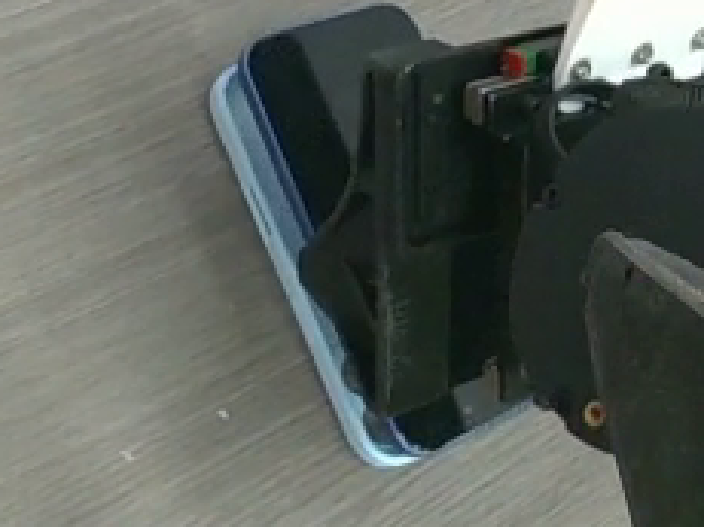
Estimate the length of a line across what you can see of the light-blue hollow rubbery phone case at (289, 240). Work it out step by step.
True span ≈ 14.4 cm
Endpoints: (217, 84), (395, 468)
Apparent span = sqrt((395 - 217)^2 + (468 - 84)^2) = 423 px
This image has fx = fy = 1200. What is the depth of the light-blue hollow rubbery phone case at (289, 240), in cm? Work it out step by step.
Depth = focal length * true span / apparent span = 1200 * 14.4 / 423 = 40.9 cm
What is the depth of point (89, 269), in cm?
39.9
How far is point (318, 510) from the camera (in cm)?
39.3
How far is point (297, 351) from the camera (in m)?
0.410
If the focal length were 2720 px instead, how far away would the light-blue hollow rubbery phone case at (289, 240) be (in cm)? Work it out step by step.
Depth = focal length * true span / apparent span = 2720 * 14.4 / 423 = 92.6 cm
